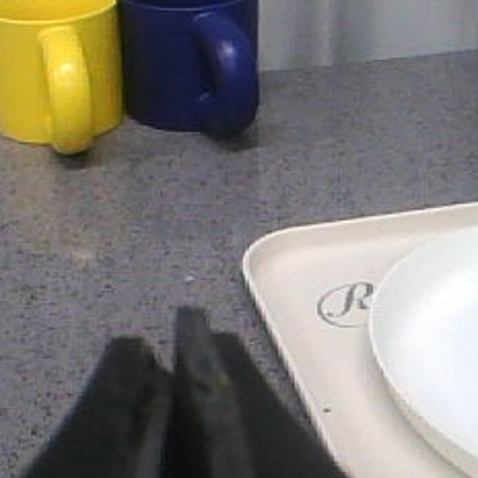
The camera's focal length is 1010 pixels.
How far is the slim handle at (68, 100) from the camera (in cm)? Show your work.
Physical size ≈ 7.3 cm
Edges: (61, 27), (74, 152)
Size in pixels = √((74 − 61)² + (152 − 27)²) = 126 px
Distance = focal length × physical size / size in pixels = 1010 × 7.3 / 126 = 58.5 cm
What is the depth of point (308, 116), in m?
0.652
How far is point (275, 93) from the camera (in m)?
0.687
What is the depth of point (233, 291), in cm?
47.3
